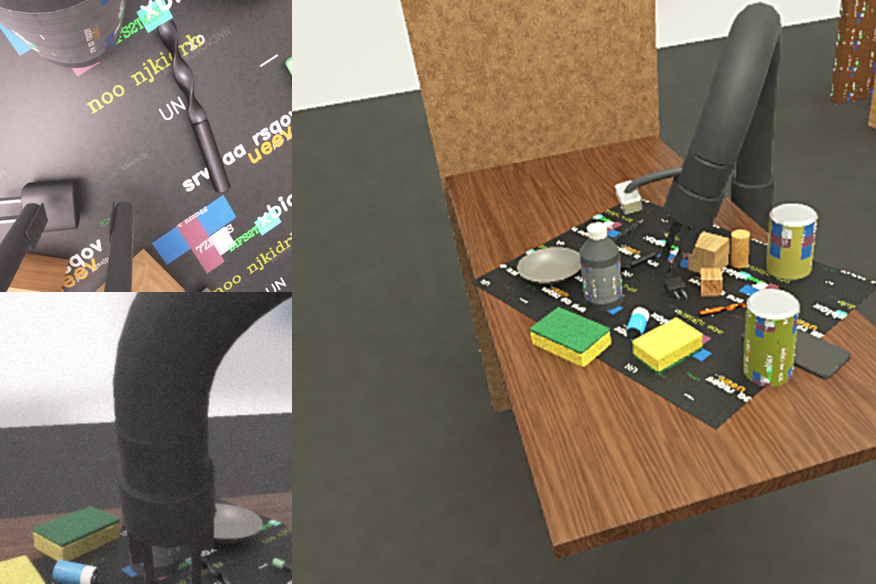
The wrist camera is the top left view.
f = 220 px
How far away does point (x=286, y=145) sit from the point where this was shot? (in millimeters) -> 178 mm.
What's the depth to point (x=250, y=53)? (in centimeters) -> 16.3 cm.
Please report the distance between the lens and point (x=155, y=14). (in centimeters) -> 14.9 cm.
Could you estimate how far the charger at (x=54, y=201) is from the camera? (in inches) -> 5.4 in.
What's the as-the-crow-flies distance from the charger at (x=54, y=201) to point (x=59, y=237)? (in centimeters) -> 4.0 cm.
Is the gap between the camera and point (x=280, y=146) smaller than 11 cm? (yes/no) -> No.
